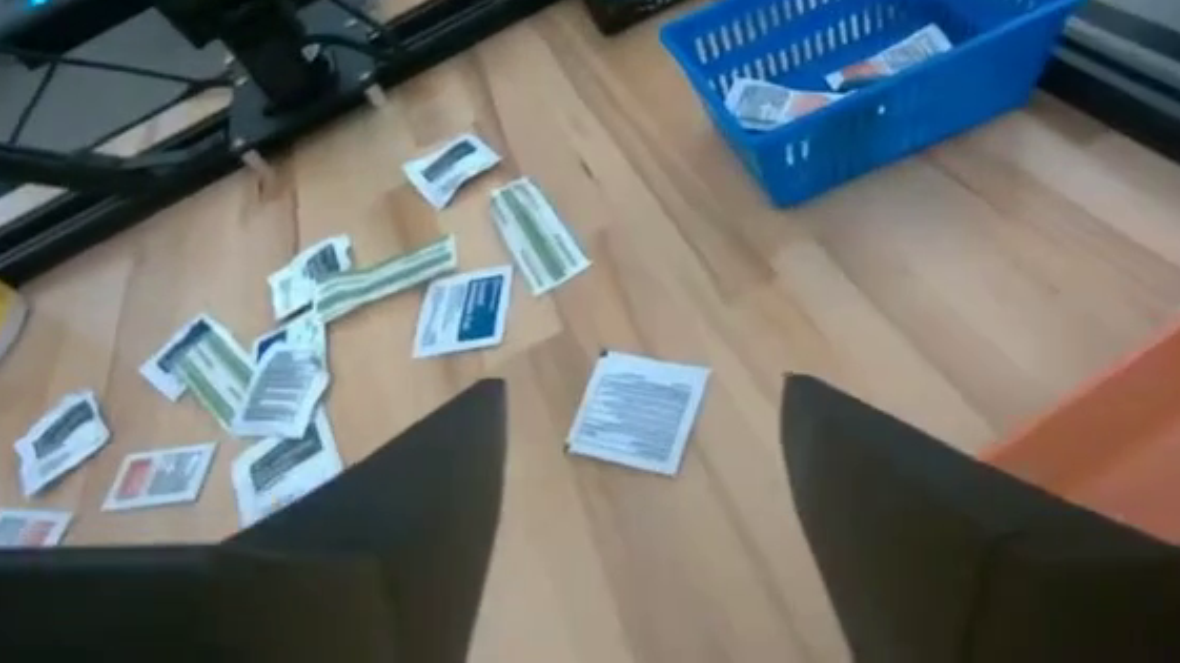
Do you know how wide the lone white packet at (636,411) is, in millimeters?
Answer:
49
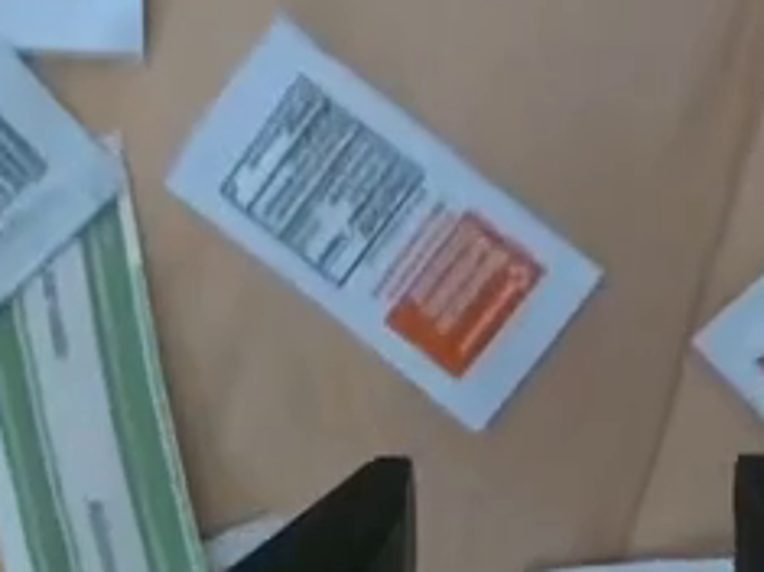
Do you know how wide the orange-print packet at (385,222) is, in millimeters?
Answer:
31
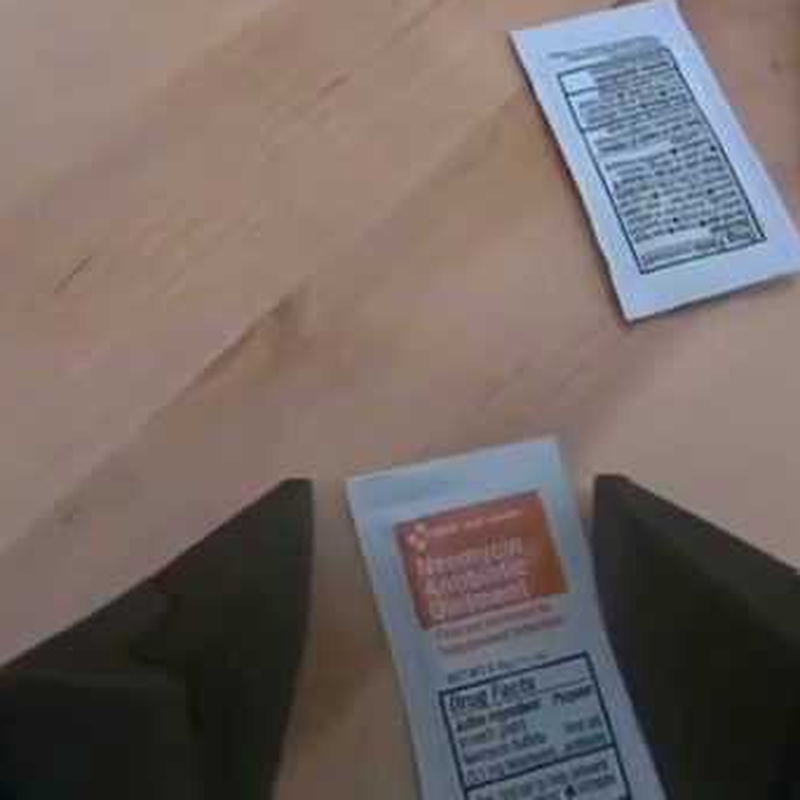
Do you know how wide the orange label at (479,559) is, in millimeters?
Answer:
14
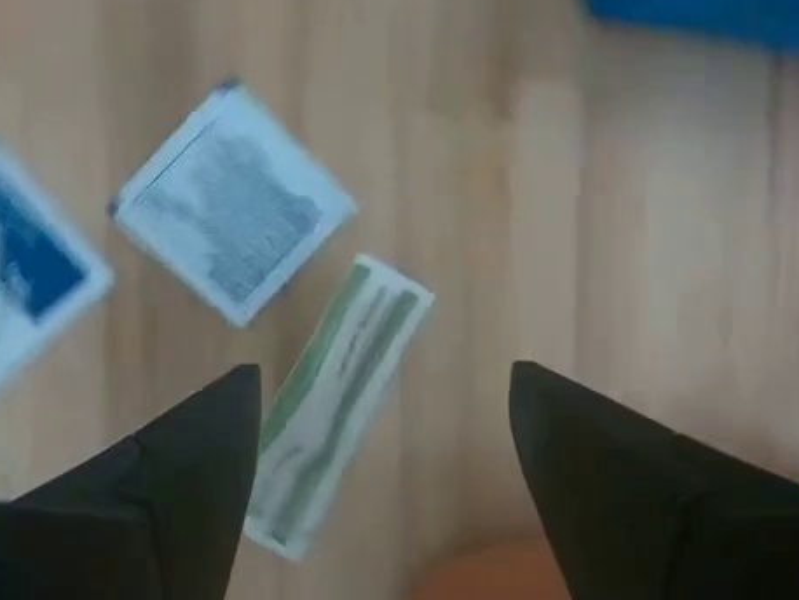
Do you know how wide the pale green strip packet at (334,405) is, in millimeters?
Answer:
28
